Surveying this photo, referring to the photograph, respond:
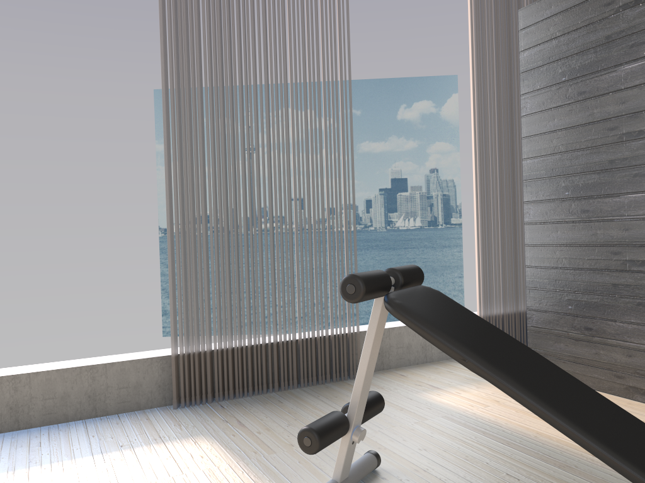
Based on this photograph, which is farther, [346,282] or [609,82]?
[609,82]

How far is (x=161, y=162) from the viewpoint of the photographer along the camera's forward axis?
108 feet

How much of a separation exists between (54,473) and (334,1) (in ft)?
9.05

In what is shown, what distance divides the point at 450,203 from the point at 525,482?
31.2 m

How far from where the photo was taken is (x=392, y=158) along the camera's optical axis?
1273 inches

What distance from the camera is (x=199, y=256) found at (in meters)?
2.88

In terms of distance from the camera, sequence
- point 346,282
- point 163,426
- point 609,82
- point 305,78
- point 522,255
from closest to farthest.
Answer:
1. point 346,282
2. point 163,426
3. point 609,82
4. point 305,78
5. point 522,255

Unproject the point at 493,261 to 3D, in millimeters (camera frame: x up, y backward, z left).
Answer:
(-140, -3830, -1173)

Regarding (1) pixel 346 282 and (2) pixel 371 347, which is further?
(2) pixel 371 347

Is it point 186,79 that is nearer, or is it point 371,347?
point 371,347

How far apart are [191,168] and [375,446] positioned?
163 centimetres

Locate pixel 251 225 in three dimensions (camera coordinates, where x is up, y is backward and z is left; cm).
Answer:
(9, -301, 39)

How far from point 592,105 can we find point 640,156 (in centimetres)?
39

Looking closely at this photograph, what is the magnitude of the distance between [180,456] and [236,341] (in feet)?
2.72

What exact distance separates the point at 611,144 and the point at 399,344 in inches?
65.6

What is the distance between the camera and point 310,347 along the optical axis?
10.7ft

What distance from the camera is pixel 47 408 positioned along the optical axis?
263 cm

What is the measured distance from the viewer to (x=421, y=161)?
32242 mm

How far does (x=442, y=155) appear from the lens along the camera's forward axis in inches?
1267

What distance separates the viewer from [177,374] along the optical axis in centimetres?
285

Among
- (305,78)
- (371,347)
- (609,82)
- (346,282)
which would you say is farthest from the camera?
(305,78)

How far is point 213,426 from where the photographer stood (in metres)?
2.55

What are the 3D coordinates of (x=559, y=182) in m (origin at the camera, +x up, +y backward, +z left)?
(0.33, -3.06, -1.30)
